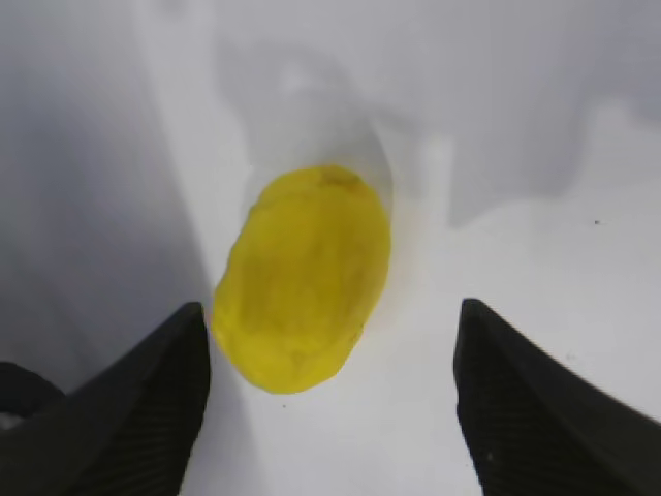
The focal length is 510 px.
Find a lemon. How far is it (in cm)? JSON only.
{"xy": [300, 288], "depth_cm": 13.6}
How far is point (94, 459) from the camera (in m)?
0.064
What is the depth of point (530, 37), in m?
0.141
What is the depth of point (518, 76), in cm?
14.4
